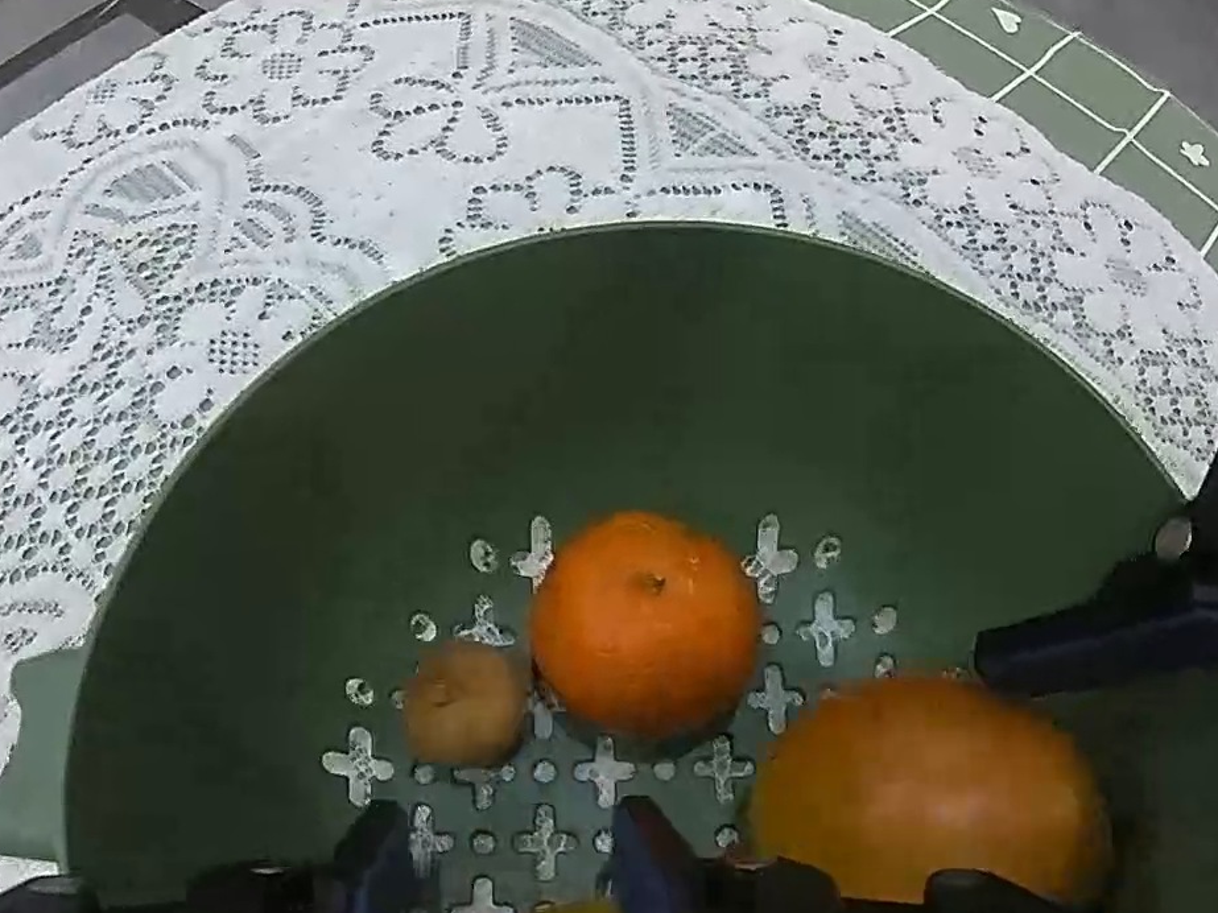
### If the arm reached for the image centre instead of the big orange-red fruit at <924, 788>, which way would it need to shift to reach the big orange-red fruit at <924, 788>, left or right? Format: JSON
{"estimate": "right"}

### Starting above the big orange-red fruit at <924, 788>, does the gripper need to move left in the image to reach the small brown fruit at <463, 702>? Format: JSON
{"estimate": "yes"}

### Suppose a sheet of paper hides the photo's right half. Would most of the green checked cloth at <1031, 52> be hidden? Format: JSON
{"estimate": "yes"}

